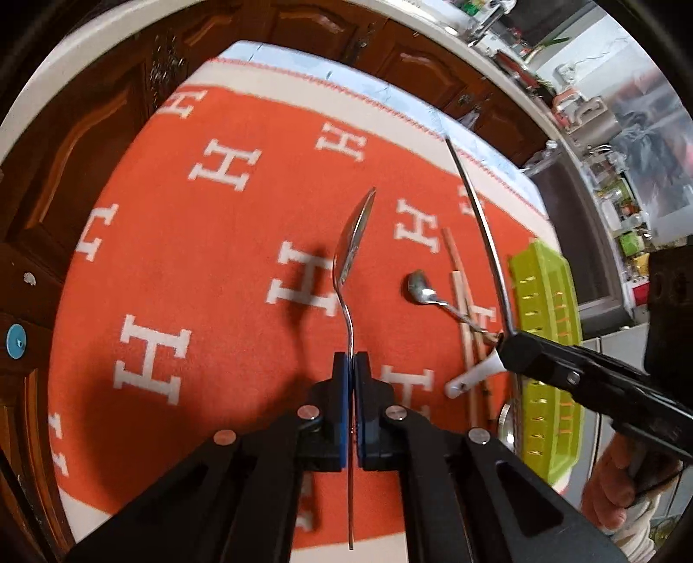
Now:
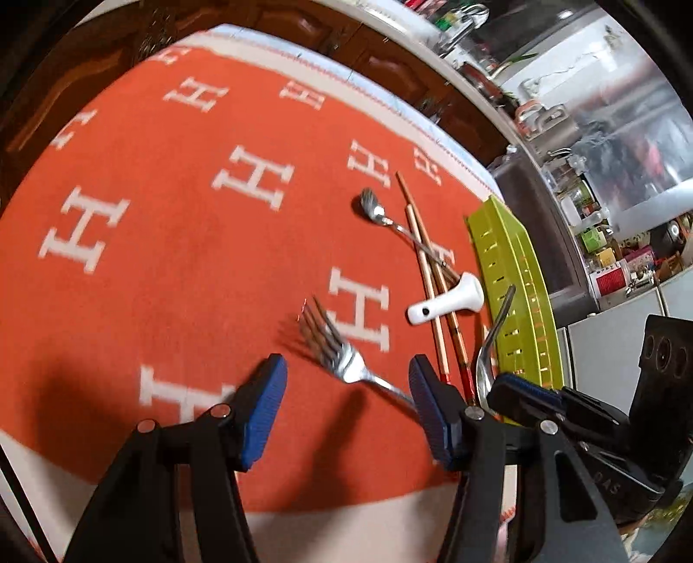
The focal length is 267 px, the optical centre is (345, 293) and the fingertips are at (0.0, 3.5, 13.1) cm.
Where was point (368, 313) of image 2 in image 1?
[413, 398]
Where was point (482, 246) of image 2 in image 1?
[522, 292]
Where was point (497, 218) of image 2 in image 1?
[538, 267]
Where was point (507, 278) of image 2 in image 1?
[544, 329]
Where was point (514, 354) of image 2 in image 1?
[538, 419]
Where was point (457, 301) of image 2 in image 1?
[492, 370]
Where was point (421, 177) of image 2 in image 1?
[467, 224]
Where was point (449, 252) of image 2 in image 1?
[490, 310]
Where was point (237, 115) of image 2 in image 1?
[275, 191]
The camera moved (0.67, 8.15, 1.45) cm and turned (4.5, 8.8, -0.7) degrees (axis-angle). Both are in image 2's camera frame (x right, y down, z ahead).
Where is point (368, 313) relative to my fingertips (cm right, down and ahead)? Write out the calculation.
Match in image 1: (413, 398)
Lens distortion: too large to triangulate
Depth ≈ 17.0 cm
Right of the camera = (x − centre x) × depth ÷ focal length = (368 − 345) × 17.0 ÷ 267 = 1.5 cm
Down from the camera = (y − centre y) × depth ÷ focal length = (313 − 293) × 17.0 ÷ 267 = 1.3 cm
Offset = (right, down, depth) − fingertips = (1.5, 1.3, 17.0) − (0.0, 3.5, 13.1) = (1.5, -2.2, 3.9) cm
Between the fingers? no
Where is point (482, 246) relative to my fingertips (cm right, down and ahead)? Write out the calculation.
Match in image 1: (522, 292)
Lens distortion: too large to triangulate
Depth ≈ 28.7 cm
Right of the camera ≈ 16.5 cm
Down from the camera ≈ -5.7 cm
Offset = (right, down, depth) − fingertips = (16.5, -5.7, 28.7) − (0.0, 3.5, 13.1) = (16.5, -9.2, 15.6) cm
Between the fingers? no
